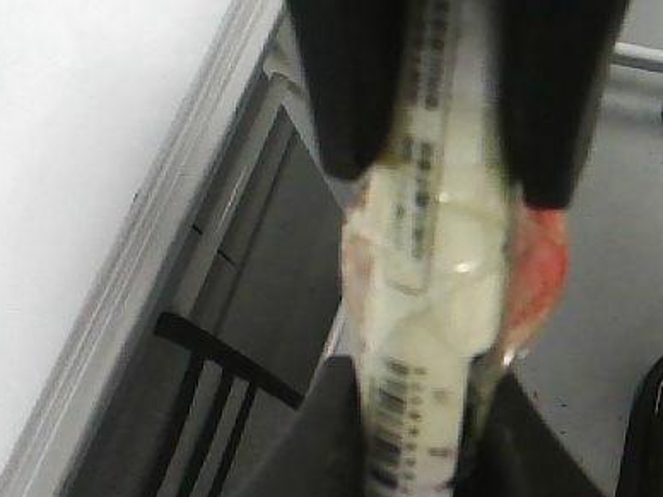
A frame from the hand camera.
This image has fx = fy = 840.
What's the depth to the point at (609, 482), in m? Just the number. 1.002
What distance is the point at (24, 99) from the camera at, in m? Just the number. 0.274
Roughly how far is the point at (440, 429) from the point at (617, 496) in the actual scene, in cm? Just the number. 98.7
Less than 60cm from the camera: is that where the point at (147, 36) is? Yes.
